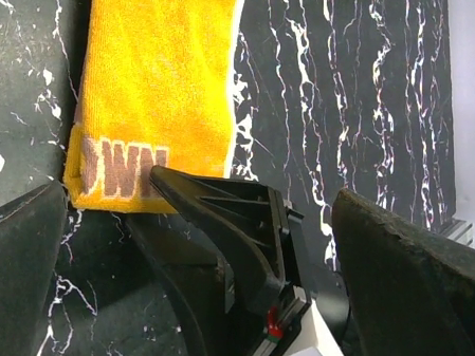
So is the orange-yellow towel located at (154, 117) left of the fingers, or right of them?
left
